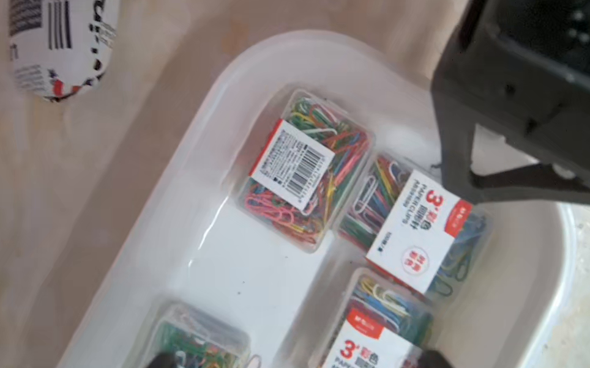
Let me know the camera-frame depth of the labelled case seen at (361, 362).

about 8.2 inches

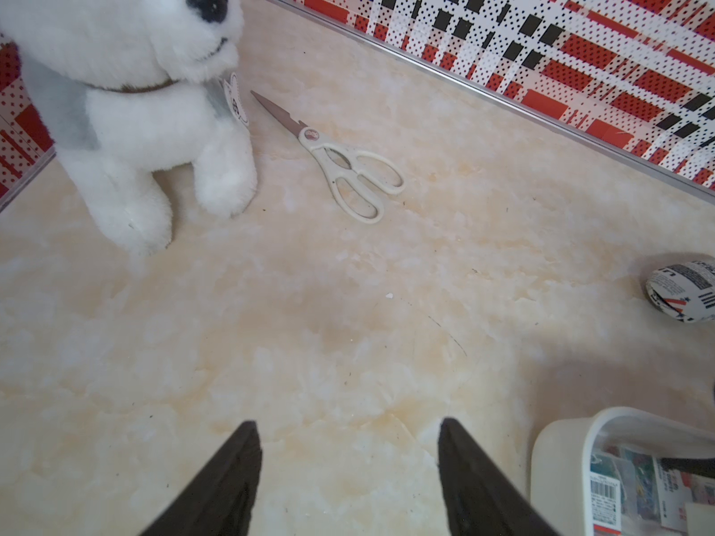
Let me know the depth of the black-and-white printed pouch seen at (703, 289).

about 13.0 inches

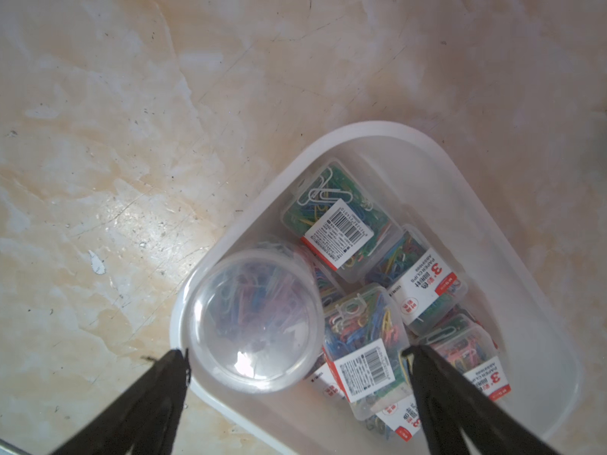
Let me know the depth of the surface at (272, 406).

about 6.3 inches

